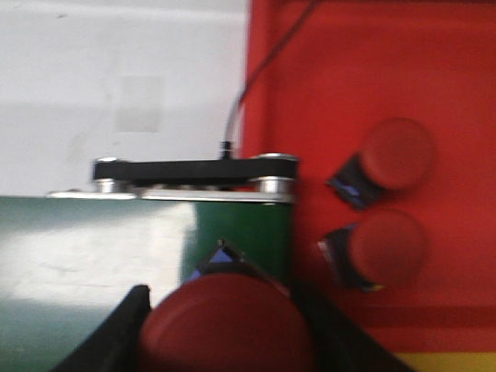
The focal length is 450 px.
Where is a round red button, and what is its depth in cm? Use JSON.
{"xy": [224, 352], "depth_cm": 8.1}
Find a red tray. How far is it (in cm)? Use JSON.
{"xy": [478, 75], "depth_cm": 32.1}
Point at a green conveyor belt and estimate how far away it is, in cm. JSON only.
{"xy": [36, 296], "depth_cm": 22.5}
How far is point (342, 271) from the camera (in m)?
0.27
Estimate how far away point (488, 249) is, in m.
0.30
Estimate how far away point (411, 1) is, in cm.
32.7
